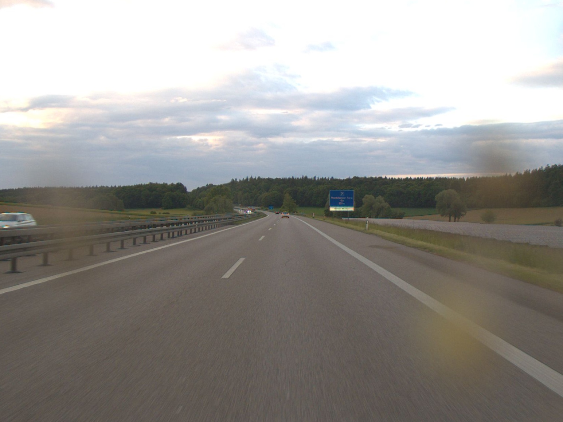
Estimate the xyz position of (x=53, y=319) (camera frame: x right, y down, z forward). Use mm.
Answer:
(-3154, 1434, 8306)

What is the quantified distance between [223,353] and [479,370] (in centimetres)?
265

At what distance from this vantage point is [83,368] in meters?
5.80

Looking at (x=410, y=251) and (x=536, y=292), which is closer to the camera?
(x=536, y=292)

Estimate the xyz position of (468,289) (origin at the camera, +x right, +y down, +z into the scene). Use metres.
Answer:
(3.69, 1.48, 11.51)

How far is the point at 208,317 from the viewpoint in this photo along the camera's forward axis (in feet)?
27.8

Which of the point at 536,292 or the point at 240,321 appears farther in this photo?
the point at 536,292

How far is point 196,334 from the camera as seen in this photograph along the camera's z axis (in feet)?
24.2

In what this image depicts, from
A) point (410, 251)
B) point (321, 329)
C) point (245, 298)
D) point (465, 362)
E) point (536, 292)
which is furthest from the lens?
point (410, 251)

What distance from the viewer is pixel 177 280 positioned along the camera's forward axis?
42.9ft

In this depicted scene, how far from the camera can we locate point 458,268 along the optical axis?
51.7ft

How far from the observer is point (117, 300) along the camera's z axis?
33.0 ft

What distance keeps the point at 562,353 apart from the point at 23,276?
12.4 meters

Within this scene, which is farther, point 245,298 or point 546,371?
point 245,298

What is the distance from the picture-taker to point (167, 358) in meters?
6.11

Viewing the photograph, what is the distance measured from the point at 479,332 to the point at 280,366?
2.97 metres

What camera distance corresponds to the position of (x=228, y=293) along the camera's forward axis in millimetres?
10840

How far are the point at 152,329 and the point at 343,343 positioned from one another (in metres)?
2.52

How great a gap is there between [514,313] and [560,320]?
75 centimetres

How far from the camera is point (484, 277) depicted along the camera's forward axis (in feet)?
44.2

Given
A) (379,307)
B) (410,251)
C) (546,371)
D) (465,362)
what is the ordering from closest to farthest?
(546,371) → (465,362) → (379,307) → (410,251)

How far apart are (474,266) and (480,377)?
11410mm

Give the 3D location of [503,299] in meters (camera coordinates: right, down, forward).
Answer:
(3.88, 1.48, 10.14)
